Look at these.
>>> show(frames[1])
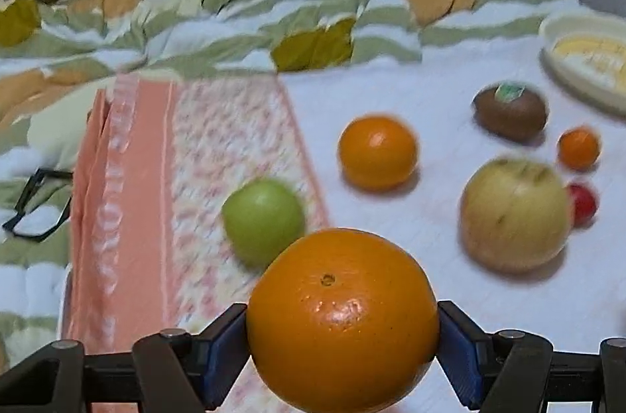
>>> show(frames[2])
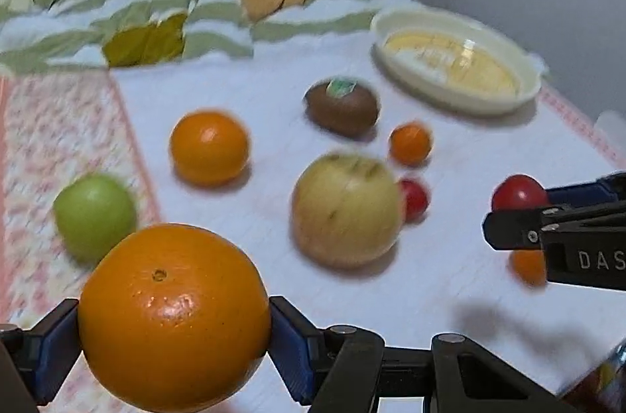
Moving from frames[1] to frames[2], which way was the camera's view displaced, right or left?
Right.
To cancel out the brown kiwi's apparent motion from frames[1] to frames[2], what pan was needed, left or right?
Left.
